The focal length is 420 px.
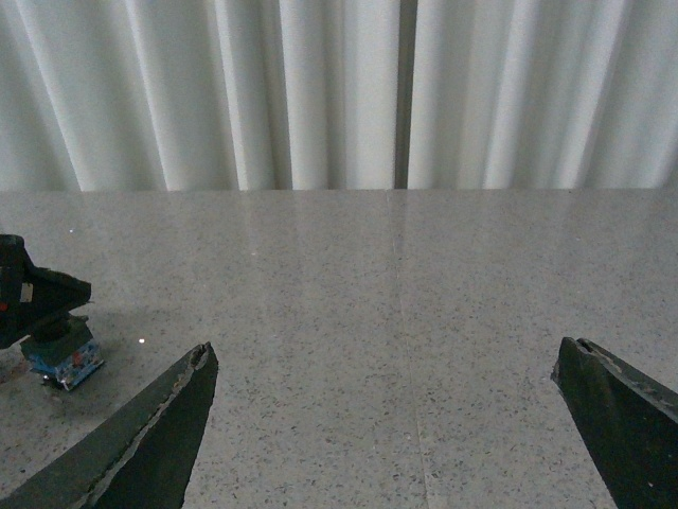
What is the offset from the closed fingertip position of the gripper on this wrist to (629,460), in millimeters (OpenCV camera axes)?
(47, 15, -22)

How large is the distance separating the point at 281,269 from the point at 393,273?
11.9cm

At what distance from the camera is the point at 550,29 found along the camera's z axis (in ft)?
1.86

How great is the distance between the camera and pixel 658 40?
1.873 feet

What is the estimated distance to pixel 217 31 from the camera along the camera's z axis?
577mm

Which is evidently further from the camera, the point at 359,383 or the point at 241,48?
the point at 241,48

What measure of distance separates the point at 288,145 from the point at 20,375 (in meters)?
0.46

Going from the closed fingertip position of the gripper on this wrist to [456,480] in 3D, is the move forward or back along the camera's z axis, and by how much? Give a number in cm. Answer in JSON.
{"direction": "forward", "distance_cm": 14.4}

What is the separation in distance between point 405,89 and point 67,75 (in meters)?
0.48

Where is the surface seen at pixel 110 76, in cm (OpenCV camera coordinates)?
(-33.8, -27.0, 61.7)

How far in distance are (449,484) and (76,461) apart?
22.9 cm

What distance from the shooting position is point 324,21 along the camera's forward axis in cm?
57.5

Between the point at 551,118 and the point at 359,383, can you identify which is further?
the point at 551,118

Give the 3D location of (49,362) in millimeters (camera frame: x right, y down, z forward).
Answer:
(-194, 69, 279)

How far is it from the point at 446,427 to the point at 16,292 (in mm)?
285

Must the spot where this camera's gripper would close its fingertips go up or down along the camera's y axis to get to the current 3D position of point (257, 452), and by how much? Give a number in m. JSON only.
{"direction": "down", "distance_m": 0.097}

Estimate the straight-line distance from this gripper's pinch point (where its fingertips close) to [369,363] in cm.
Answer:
23.6

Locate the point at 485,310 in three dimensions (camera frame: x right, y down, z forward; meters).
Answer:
(0.134, 0.046, 0.386)

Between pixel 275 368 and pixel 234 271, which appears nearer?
pixel 275 368

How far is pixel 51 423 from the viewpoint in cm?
28.1

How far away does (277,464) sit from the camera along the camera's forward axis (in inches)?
10.01

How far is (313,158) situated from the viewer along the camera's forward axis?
655 mm

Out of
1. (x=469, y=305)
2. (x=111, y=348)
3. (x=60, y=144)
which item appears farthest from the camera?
(x=60, y=144)

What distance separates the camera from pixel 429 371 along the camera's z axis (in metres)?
0.32

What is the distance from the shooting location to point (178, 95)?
613 millimetres

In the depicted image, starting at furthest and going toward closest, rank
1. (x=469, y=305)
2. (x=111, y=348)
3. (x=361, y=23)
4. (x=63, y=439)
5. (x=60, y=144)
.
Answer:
(x=60, y=144)
(x=361, y=23)
(x=469, y=305)
(x=111, y=348)
(x=63, y=439)
